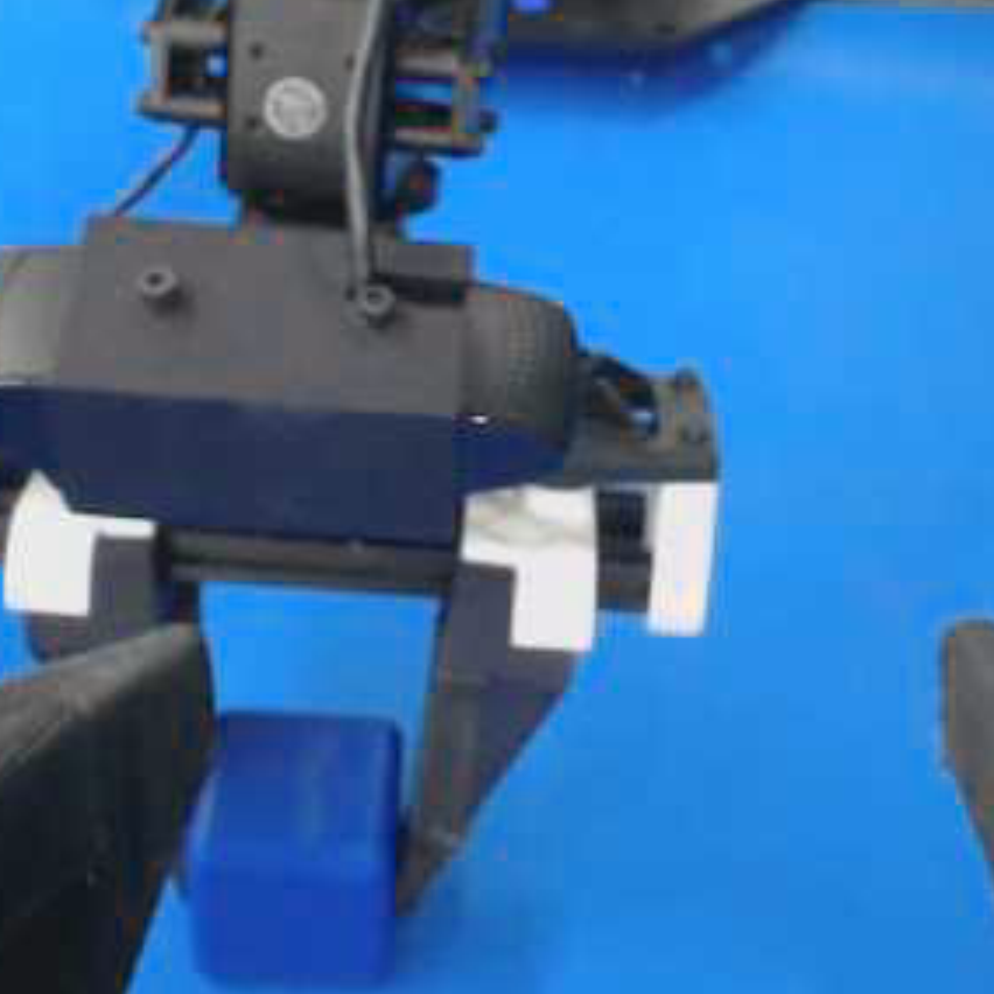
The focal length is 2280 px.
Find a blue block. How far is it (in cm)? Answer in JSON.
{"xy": [288, 855], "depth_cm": 42.5}
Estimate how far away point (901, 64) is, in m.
0.712
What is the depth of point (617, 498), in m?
0.392
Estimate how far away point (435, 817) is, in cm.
41.9
